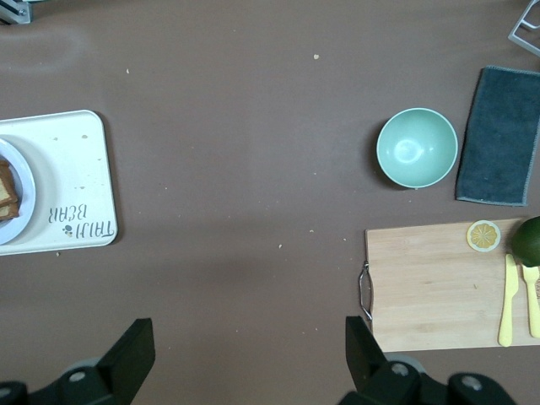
Looking at this photo directly, which side of the picture is the green bowl at <417, 143> on, left or right?
=> right
From the viewpoint of someone looking out from the camera, is the green bowl at <417, 143> on their left or right?
=> right
